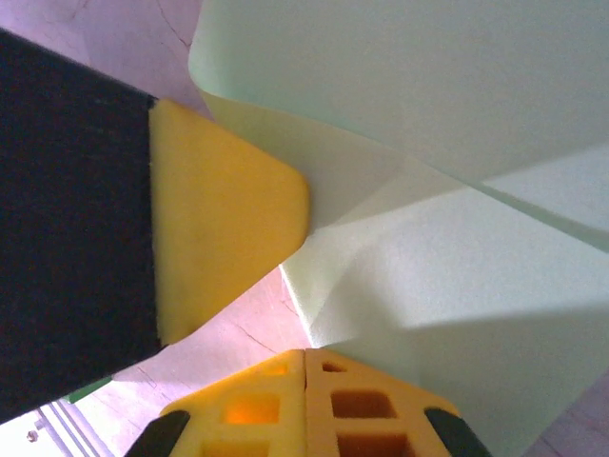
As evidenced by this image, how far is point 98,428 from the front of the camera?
8.41 inches

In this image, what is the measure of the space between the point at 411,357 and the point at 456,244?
0.091ft

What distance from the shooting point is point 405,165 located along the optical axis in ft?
0.226

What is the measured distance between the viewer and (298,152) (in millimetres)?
82

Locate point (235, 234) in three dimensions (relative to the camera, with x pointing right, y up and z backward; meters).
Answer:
(-0.010, -0.001, -0.061)

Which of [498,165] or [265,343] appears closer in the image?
[498,165]

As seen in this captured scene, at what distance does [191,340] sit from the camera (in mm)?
129

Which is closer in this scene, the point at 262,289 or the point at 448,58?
the point at 448,58

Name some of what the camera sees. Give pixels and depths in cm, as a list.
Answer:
- sheet (457,143): 6.3 cm

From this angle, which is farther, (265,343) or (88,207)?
(265,343)

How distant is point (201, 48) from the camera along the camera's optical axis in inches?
3.57

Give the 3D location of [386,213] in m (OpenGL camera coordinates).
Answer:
(0.017, 0.003, -0.074)

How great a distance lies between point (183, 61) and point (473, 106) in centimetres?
7.2

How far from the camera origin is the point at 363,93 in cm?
7.0

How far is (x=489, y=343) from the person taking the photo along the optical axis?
69 millimetres

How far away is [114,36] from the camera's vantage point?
109 mm
